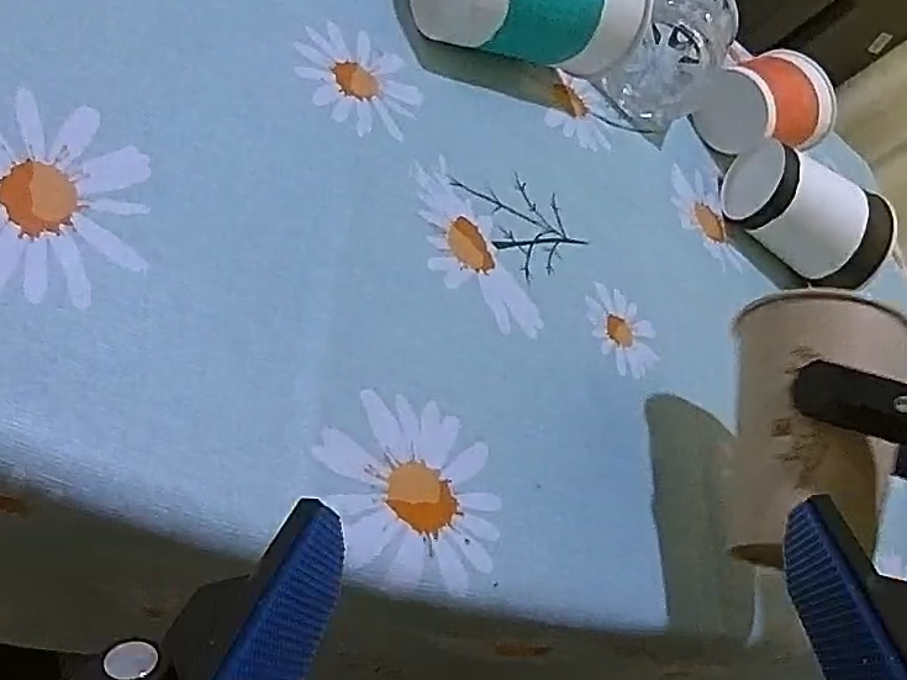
Vertical direction of the orange cup seen at x=770, y=103 from the black-and-white cup seen at x=813, y=232 in the frame: up
With the camera unmoved, the horizontal direction the black-and-white cup seen at x=813, y=232 must move in to be centred is left.
